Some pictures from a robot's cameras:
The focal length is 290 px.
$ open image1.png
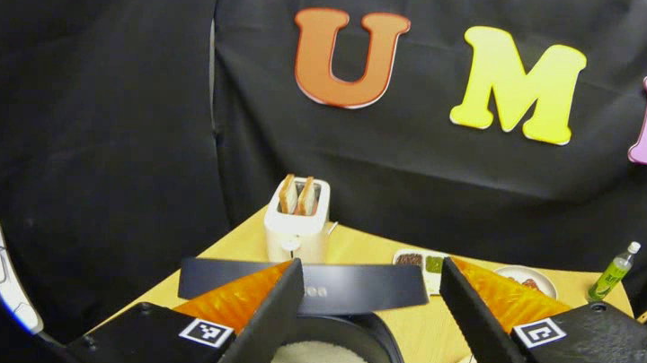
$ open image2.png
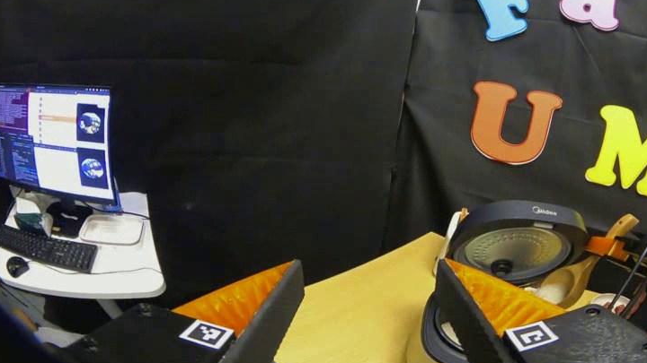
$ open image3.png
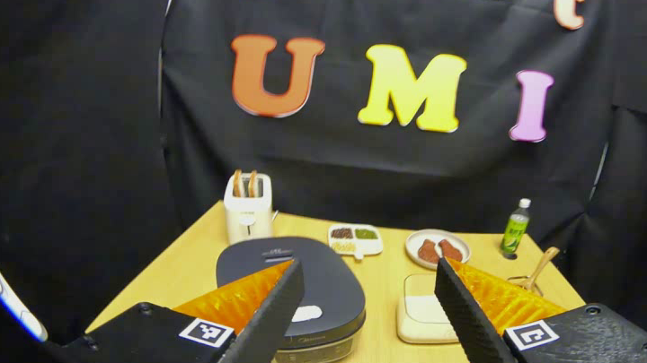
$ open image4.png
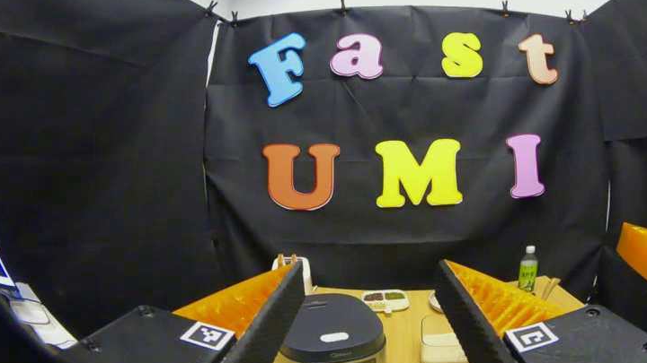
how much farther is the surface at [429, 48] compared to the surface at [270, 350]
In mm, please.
894 mm
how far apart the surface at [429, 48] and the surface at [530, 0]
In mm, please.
846 mm
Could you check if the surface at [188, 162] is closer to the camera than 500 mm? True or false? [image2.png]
false
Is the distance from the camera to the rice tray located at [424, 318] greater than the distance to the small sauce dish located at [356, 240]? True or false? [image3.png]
false
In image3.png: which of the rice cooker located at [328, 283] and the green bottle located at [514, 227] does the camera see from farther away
the green bottle
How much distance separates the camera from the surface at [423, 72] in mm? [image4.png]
1000 mm
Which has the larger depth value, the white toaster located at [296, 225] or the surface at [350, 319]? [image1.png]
the white toaster located at [296, 225]
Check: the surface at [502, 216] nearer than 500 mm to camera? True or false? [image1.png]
false
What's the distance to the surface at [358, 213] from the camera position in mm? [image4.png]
1079 mm
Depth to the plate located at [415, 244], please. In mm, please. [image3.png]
747 mm
